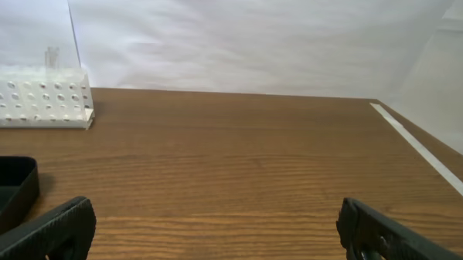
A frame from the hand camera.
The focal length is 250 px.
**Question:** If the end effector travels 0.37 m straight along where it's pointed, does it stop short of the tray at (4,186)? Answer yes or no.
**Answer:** no

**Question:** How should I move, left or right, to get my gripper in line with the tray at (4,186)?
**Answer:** left

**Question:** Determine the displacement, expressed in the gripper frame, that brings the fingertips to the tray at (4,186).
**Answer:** left 0.270 m; down 0.134 m; forward 0.170 m

